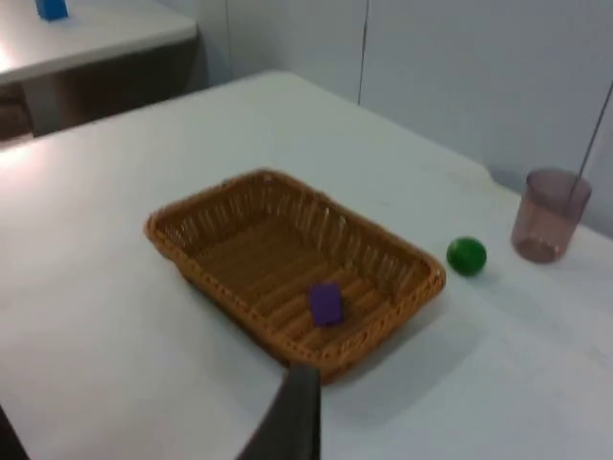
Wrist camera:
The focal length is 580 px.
(1) Length of the straight line joining pixel (90, 189) and the block at (326, 303)?
a. 2 inches
b. 16 inches
c. 4 inches
d. 8 inches
Solution: b. 16 inches
(2) Pixel (90, 189) further away than the block at (326, 303)?
a. No
b. Yes
Solution: b. Yes
(3) Under 24 inches from the camera, pixel (59, 14)?
a. No
b. Yes
Solution: a. No
(4) Of pixel (569, 164) and pixel (345, 311), which has the smaller depth?
a. pixel (345, 311)
b. pixel (569, 164)
Solution: a. pixel (345, 311)
(5) please estimate depth for pixel (315, 354)
a. 5 inches
b. 8 inches
c. 12 inches
d. 19 inches
Solution: d. 19 inches
